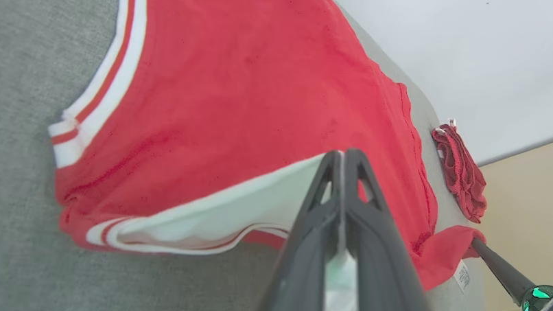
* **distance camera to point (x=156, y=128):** 20.8 cm
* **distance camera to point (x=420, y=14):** 69.6 cm
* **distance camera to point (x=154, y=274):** 19.7 cm
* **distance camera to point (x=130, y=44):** 22.3 cm
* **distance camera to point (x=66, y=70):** 19.8 cm
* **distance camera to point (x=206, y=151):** 22.6 cm
